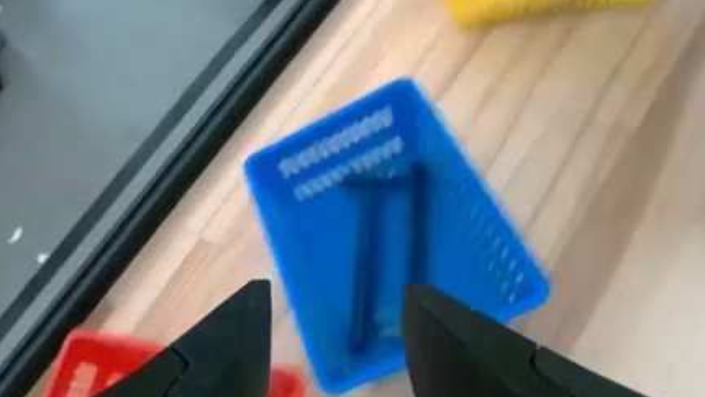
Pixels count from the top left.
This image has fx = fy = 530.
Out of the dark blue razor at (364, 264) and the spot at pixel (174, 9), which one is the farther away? The spot at pixel (174, 9).
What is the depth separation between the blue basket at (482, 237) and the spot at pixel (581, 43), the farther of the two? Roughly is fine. Around 3 inches deeper.
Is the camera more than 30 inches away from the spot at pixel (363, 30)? No.
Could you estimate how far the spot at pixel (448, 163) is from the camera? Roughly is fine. It's roughly 12 inches from the lens.
